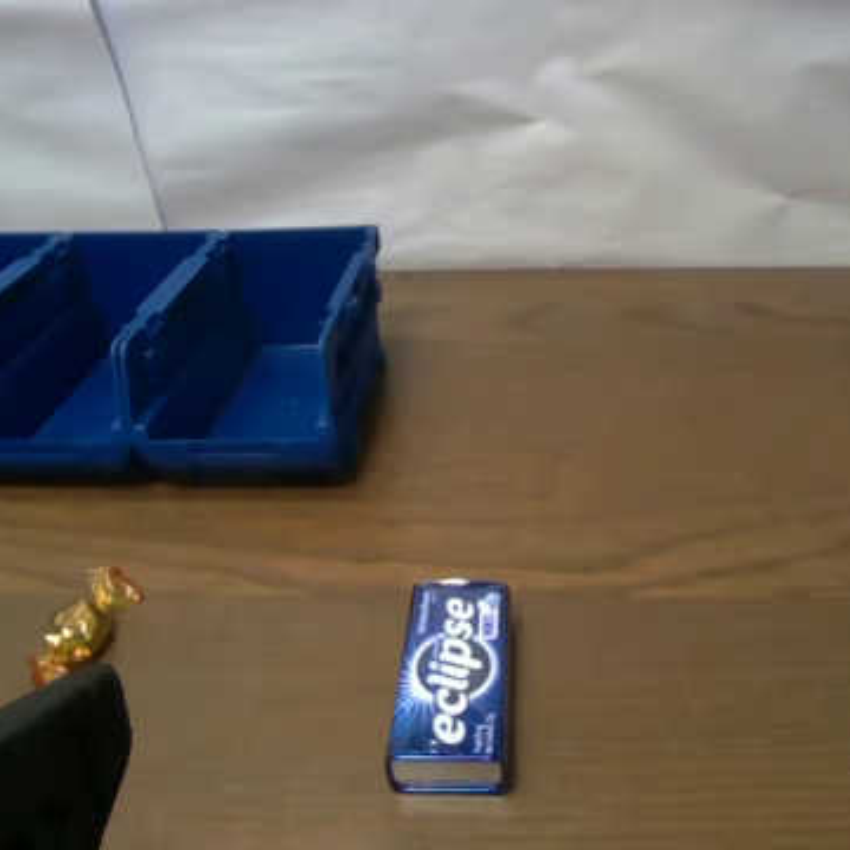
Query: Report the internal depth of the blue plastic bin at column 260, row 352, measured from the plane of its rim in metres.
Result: 0.08
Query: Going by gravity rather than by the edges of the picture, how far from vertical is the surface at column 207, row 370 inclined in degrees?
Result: 5
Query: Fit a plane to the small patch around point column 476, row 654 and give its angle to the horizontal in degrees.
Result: 1
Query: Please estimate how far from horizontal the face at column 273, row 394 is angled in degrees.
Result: 1
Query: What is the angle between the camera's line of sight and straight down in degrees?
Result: 56
